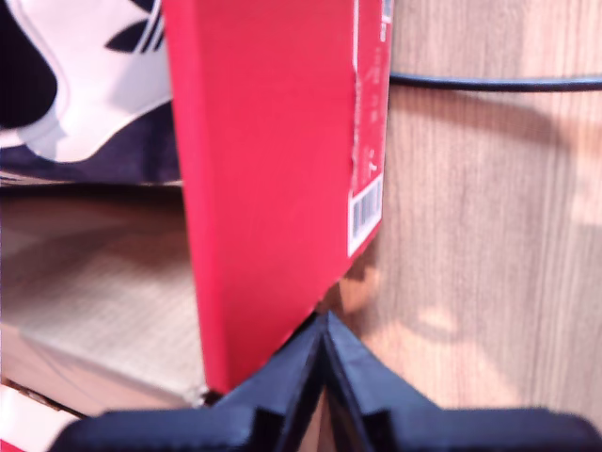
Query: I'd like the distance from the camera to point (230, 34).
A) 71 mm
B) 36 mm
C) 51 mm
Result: A) 71 mm
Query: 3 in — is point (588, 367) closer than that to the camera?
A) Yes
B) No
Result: B) No
